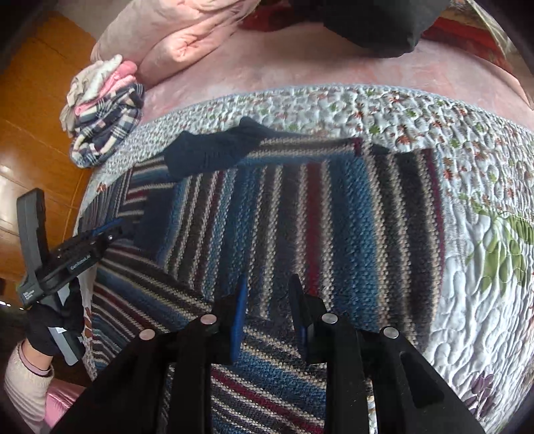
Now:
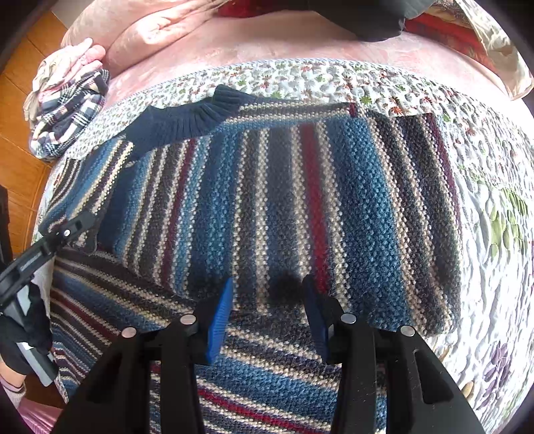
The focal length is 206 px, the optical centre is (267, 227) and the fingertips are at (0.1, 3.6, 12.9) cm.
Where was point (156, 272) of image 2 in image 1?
[191, 279]
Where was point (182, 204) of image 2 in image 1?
[212, 228]
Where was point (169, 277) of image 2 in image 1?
[201, 284]
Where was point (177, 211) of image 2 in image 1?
[209, 234]
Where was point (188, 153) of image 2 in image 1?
[217, 184]
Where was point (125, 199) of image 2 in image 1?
[166, 217]
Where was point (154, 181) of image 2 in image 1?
[190, 206]
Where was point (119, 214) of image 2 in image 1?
[161, 228]
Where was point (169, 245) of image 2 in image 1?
[202, 260]
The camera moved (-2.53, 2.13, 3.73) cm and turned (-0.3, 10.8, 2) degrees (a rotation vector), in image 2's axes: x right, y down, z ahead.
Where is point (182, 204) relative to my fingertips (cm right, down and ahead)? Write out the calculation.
In image 1: (212, 228)
Lens distortion: small
Corrected for the turn = (212, 228) rotated by (0.3, -10.8, -2) degrees = (168, 230)
Parallax in y = 230 - 204 = 26 px
Pixels from centre = 230 - 227 = 3 px
Depth = (focal length * move down - pixels from centre * move ahead) / parallax = (206 * 2.13 - 3 * 3.73) / 26 = (438.78 - 11.19) / 26 = 427.59 / 26 = 16.4 cm
Right of the camera: about -7.3 cm
Down from the camera: about -2.0 cm
From the fingertips = (right, down, depth) - fingertips = (-7.3, -2.0, 16.4) - (0.1, 3.6, 12.9) = (-7.4, -5.6, 3.5) cm
Would the fingertips close on that exact spot? no
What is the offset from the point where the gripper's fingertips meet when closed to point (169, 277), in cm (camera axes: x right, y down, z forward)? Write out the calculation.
In image 1: (201, 284)
Lens distortion: large, but it mostly cancels out here
Corrected for the turn = (201, 284) rotated by (0.3, -10.8, -2) degrees = (157, 291)
Parallax in y = 291 - 277 = 14 px
Pixels from centre = 291 - 227 = 64 px
Depth = (focal length * move down - pixels from centre * move ahead) / parallax = (206 * 2.13 - 64 * 3.73) / 14 = (438.78 - 238.72) / 14 = 200.06 / 14 = 14.3 cm
Right of the camera: about -7.5 cm
Down from the camera: about 3.9 cm
From the fingertips = (right, down, depth) - fingertips = (-7.5, 3.9, 14.3) - (0.1, 3.6, 12.9) = (-7.6, 0.3, 1.4) cm
Would the fingertips close on that exact spot? no
